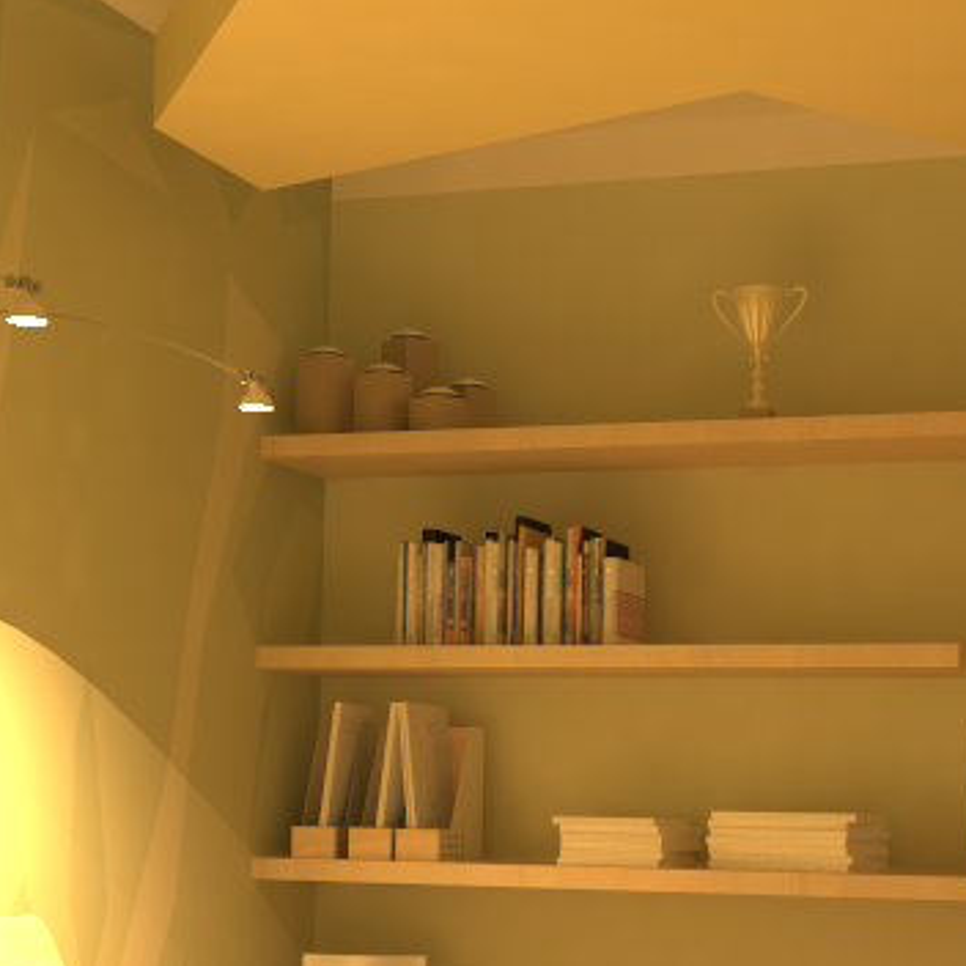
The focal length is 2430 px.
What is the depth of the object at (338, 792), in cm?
471.2
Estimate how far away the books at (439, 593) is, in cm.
464.4
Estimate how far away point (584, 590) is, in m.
4.537
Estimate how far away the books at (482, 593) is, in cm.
462.2
